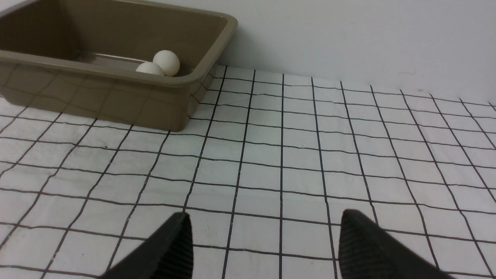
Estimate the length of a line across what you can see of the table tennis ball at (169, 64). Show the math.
Actual size ≈ 4.0 cm
Endpoints: (158, 52), (177, 72)
Size in pixels = √((177 - 158)² + (72 - 52)²) = 28 px
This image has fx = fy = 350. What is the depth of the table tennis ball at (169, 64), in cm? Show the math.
Distance from the camera = focal length · actual size / size in pixels = 350 · 4.0 / 28 = 50.0 cm
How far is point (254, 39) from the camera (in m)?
0.569
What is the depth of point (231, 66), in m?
0.604
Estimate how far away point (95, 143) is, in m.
0.417
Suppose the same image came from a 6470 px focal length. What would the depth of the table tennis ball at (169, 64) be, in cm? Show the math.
Distance from the camera = focal length · actual size / size in pixels = 6470 · 4.0 / 28 = 924.3 cm
